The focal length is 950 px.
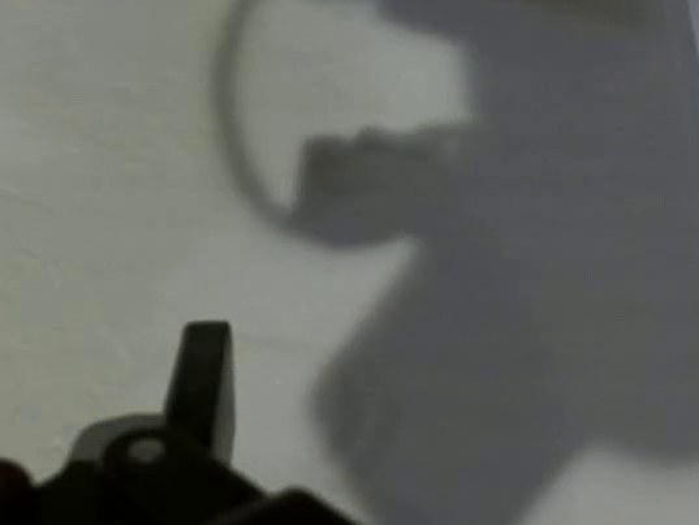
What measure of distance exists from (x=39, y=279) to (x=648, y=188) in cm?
27.5

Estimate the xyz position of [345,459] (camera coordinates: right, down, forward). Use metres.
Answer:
(-0.002, 0.068, 0.327)

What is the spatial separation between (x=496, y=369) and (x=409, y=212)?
74 mm

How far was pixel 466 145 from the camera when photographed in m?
0.425

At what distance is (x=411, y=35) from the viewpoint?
45.3cm

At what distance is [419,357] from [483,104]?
14.1cm

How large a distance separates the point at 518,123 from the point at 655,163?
0.231 ft

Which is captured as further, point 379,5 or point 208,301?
point 379,5

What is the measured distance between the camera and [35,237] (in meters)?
0.336

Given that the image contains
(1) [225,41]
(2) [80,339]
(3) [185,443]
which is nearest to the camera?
(3) [185,443]

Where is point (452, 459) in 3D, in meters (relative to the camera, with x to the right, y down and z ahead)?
(0.036, 0.070, 0.340)

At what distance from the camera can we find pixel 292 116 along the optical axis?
40.2 cm

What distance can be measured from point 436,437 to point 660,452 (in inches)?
3.63

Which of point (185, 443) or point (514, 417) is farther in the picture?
point (514, 417)

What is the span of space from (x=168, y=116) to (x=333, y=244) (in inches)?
3.34

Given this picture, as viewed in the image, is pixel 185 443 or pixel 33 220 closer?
pixel 185 443

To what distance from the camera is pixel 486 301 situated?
382 mm

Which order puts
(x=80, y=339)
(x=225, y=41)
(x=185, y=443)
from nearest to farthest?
1. (x=185, y=443)
2. (x=80, y=339)
3. (x=225, y=41)

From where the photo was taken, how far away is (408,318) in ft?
1.201

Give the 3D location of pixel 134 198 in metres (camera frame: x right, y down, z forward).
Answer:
(-0.081, -0.024, 0.357)

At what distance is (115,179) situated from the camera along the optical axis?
359 mm

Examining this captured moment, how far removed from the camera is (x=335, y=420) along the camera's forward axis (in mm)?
334

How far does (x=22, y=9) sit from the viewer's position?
0.389 meters
